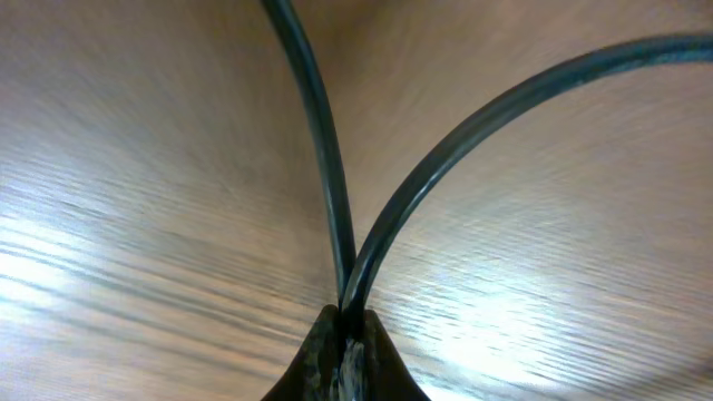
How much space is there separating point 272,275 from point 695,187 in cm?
13.4

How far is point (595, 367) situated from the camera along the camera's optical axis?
128 mm

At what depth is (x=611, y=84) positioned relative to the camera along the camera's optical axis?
3.90 inches

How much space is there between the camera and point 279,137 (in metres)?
0.107

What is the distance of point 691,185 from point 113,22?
0.174 metres

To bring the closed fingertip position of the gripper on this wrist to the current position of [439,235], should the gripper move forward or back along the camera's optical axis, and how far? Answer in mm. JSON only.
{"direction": "forward", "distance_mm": 20}

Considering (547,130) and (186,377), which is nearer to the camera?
(547,130)

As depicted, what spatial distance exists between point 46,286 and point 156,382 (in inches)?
2.08

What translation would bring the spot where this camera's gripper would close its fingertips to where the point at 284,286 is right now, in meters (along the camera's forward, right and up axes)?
(0.028, -0.023, 0.005)

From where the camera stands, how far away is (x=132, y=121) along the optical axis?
0.353 feet

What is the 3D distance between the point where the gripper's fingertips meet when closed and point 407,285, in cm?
3.2

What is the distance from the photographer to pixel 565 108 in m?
0.102

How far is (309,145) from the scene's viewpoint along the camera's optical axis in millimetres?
108

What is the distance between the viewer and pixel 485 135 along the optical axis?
10.2cm

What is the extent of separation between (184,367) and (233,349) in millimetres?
22

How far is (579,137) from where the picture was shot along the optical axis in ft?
0.341

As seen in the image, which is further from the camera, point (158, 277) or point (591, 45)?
point (158, 277)

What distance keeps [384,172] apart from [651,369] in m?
0.120

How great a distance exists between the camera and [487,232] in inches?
4.48

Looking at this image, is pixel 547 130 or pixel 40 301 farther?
pixel 40 301

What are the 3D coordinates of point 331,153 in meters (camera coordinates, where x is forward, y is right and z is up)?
(0.105, -0.006, 0.013)

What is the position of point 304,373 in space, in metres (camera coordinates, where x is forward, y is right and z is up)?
(0.062, -0.008, -0.030)

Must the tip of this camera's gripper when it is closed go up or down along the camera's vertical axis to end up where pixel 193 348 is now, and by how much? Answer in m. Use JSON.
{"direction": "down", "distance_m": 0.020}

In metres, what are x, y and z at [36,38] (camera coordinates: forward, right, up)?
(0.101, -0.090, 0.045)

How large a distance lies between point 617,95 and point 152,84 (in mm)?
132
